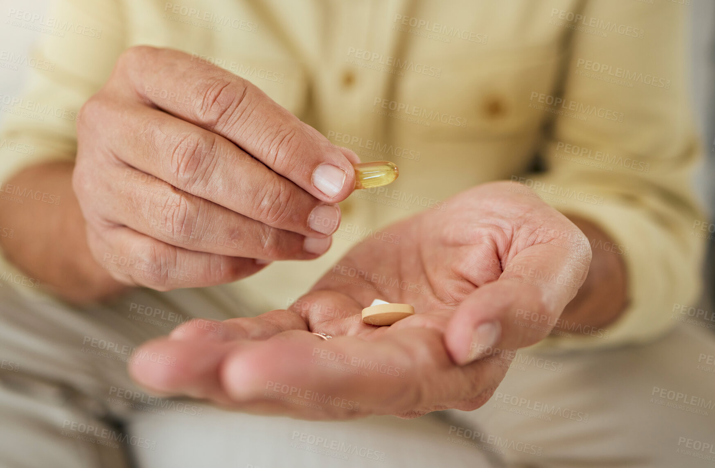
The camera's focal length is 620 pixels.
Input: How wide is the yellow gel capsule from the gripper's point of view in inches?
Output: approx. 0.3 inches
